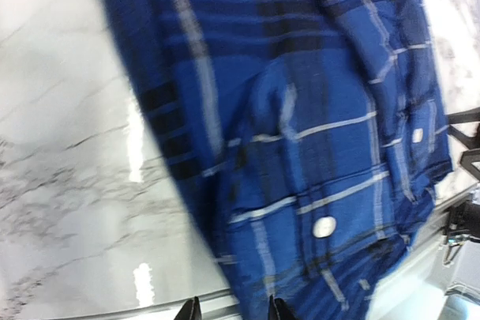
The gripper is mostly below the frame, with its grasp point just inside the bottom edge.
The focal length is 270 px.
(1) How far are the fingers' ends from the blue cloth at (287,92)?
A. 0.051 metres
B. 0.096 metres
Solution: B
